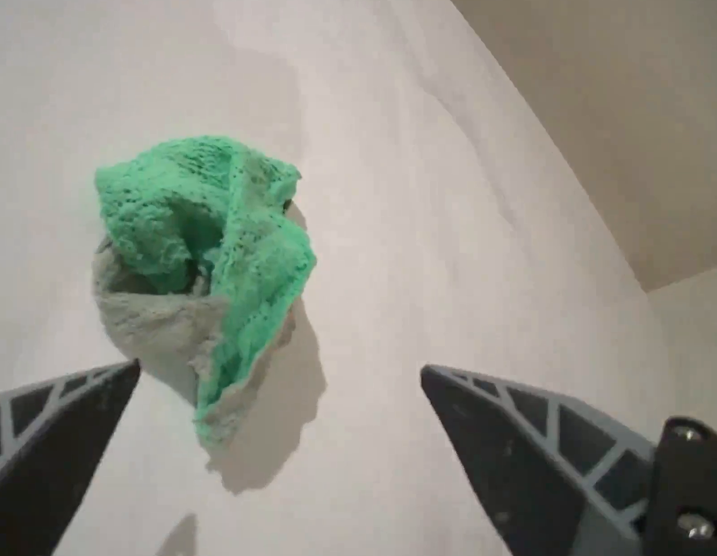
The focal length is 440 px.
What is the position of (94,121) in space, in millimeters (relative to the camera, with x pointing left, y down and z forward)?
(120, -72, 178)

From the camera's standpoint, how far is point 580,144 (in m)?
0.93

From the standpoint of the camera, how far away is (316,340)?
228 mm

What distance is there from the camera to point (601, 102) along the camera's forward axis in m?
0.86

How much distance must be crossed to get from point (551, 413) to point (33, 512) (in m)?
0.09

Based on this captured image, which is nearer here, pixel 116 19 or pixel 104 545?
pixel 104 545

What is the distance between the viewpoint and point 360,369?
242 mm

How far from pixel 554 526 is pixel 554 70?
0.96m

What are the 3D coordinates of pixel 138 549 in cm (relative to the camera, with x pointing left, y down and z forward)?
(7.4, 9.6, 13.7)

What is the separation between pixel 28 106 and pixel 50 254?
7.1 centimetres

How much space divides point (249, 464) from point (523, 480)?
0.13m

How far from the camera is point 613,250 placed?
2.410 feet

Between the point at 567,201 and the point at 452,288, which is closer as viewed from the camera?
the point at 452,288

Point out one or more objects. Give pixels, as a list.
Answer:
- cloth [211, 268]

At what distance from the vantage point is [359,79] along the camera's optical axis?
1.183 feet

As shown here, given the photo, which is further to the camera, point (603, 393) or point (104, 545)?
point (603, 393)

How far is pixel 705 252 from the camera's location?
98.0 cm

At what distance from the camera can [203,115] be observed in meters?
0.23
